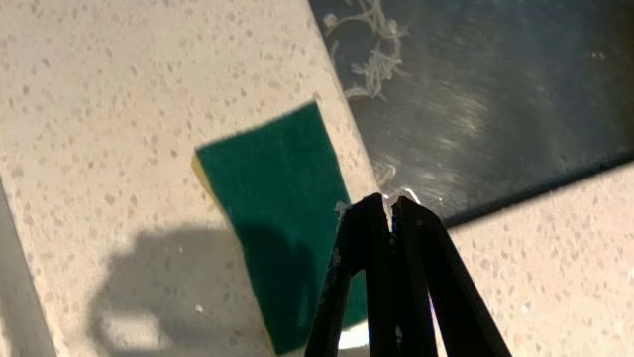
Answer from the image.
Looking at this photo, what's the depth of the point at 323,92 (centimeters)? 29.2 centimeters.
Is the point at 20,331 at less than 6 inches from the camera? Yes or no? No.
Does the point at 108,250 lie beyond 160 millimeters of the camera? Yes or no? Yes.
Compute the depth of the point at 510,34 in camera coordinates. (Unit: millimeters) 538 millimeters.
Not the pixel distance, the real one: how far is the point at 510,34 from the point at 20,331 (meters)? 0.441 meters.
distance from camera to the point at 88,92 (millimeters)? 286 millimeters.
